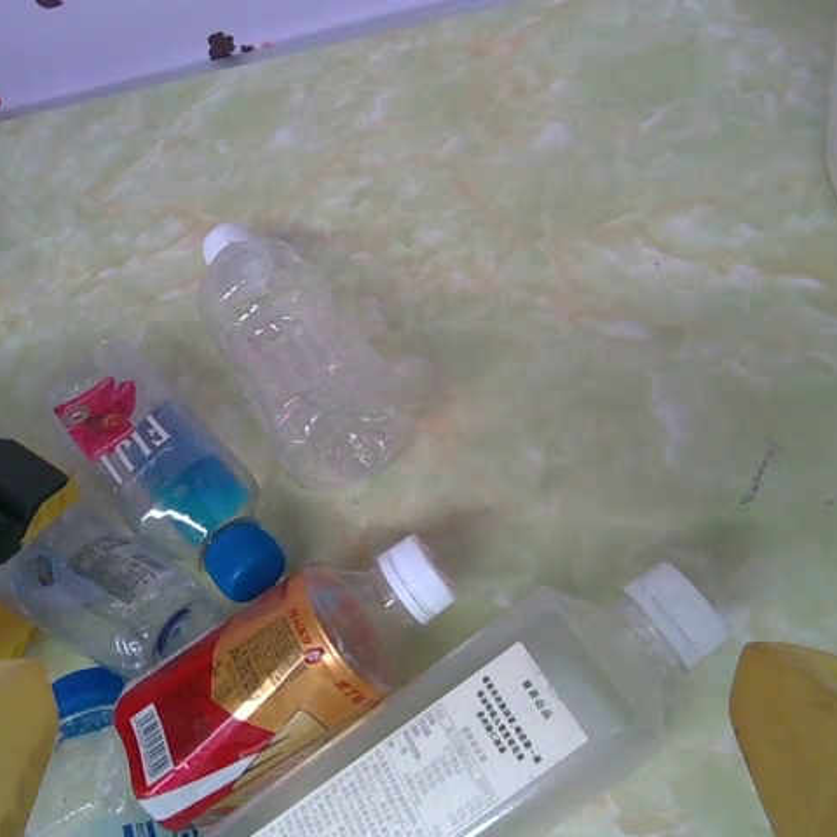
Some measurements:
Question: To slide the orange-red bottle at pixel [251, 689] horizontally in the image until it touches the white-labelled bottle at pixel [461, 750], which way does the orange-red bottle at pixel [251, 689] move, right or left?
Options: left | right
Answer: right

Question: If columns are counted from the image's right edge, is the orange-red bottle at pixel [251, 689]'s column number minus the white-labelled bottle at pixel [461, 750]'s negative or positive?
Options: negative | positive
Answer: positive

